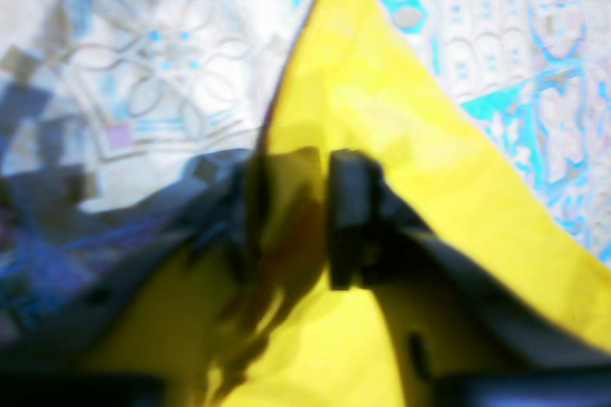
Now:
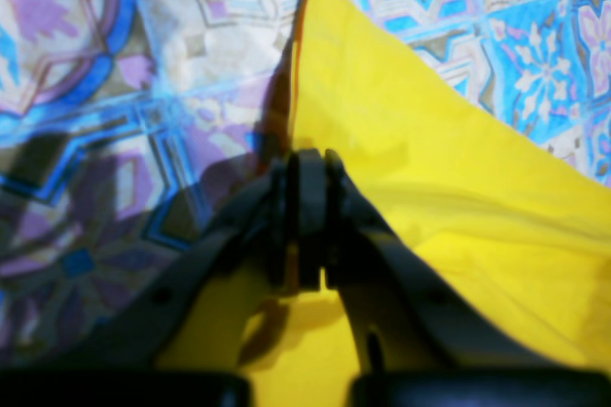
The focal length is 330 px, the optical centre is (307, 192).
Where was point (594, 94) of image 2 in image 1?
[550, 180]
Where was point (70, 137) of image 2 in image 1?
out of view
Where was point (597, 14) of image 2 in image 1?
[561, 95]
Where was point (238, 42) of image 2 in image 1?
[148, 177]
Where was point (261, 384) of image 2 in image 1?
out of view
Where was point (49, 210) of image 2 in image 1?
out of view
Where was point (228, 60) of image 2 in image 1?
[131, 198]
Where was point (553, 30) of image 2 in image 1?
[514, 118]
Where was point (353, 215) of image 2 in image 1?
on the gripper
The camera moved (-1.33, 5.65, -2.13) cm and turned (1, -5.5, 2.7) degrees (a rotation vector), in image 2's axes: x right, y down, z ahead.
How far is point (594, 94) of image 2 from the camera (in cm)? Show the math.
Same point in image 1: (550, 180)
Lens distortion: small
Without the rotation = (550, 180) rotated by (-1, 5.5, -2.7) degrees = (602, 172)
Disparity in y = 172 - 94 = 78 px
Pixels from centre = 172 - 192 = -20 px
Depth = (focal length × move down - pixels from centre × move ahead) / disparity = (330 × 5.65 - (-20) × (-2.13)) / 78 = (1864.5 - 42.6) / 78 = 1821.9 / 78 = 23.4 cm
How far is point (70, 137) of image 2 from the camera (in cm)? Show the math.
Same point in image 1: out of view, so can't triangulate
Depth ≈ 10.6 cm
